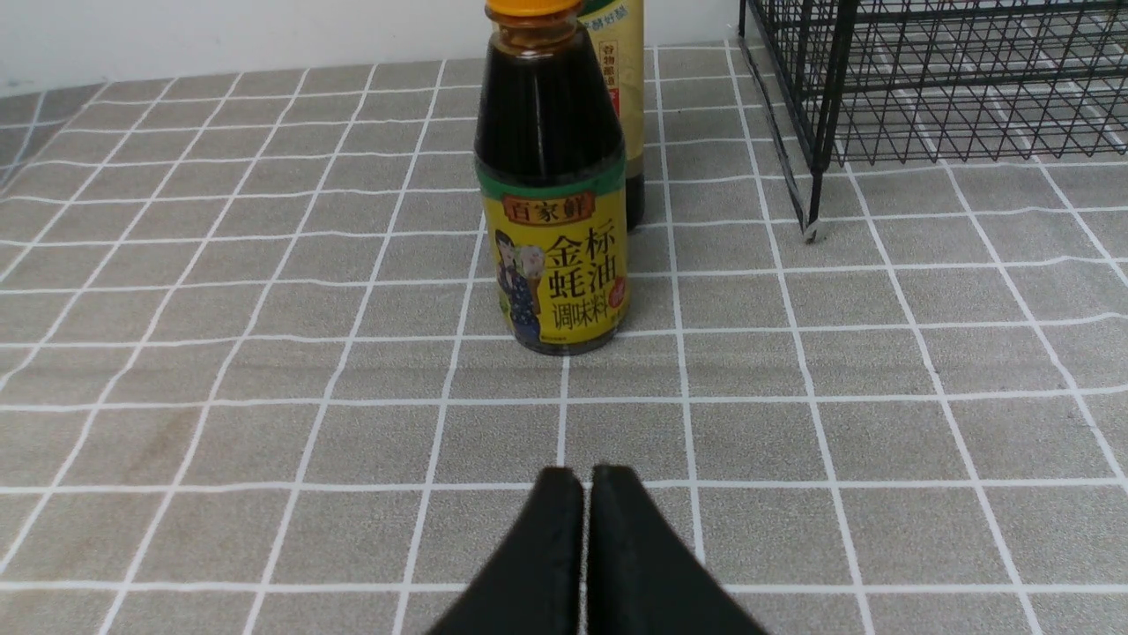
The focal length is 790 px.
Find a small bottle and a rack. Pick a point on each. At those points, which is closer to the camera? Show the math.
Small bottle: at (550, 151), depth ≈ 26.3 cm
Rack: at (934, 80), depth ≈ 46.2 cm
Comparison: 26.3 < 46.2
Closer to the camera: small bottle
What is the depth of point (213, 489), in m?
0.283
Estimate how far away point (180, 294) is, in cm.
37.0
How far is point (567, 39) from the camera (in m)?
0.251
